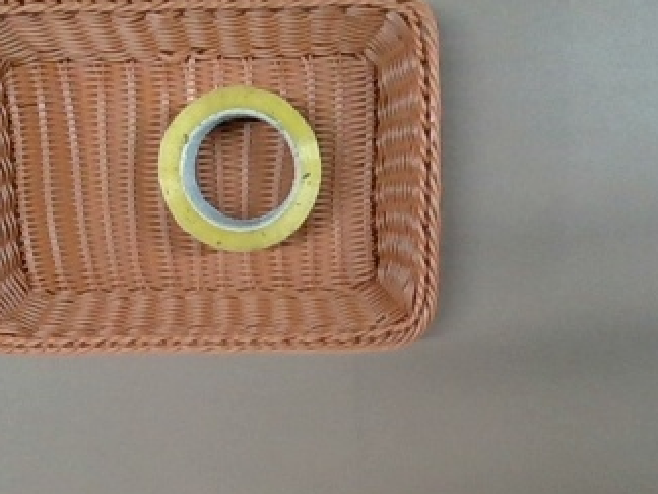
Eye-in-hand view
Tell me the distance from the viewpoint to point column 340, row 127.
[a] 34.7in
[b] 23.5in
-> b
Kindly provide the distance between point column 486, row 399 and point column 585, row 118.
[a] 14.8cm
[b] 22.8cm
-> b
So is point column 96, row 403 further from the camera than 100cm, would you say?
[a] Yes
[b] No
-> b
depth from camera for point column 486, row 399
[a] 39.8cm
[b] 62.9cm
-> b
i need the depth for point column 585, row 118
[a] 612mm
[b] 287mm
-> a
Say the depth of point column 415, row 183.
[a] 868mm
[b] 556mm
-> b
